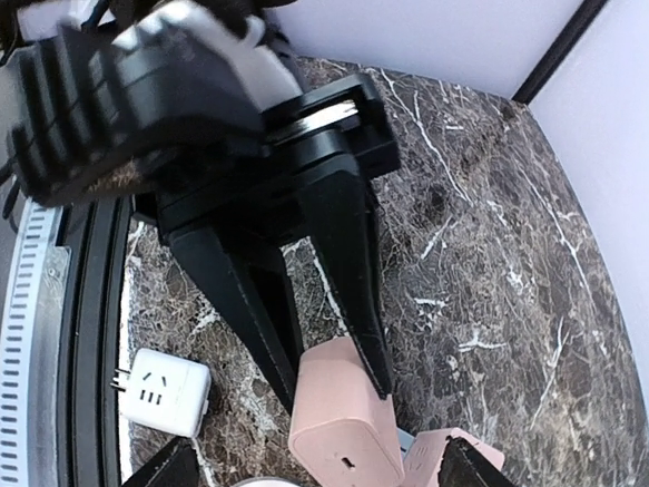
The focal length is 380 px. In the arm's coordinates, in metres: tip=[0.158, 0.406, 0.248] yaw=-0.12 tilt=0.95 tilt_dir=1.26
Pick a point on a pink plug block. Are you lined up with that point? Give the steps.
Pink plug block: at (343, 429)
Spot straight below the gripper: (309, 459)
Gap right in the image ≈ 0.007 m
Gap up in the image ≈ 0.009 m
Image right, in the arm's axes = (cos(yaw), sin(yaw)) = (cos(-0.12), sin(-0.12)) = (0.993, -0.120)
Image up, in the arm's axes = (-sin(yaw), cos(yaw)) = (0.120, 0.993)
Move = gap right × image right + gap up × image up = 0.007 × (0.993, -0.120) + 0.009 × (0.120, 0.993) = (0.008, 0.008) m
New position = tip + move = (0.158, 0.406) + (0.008, 0.008) = (0.166, 0.414) m
Distance to move = √(0.008² + 0.008²) = 0.011 m
Lined up (within 0.02 m)? 0.011 < 0.02, so yes
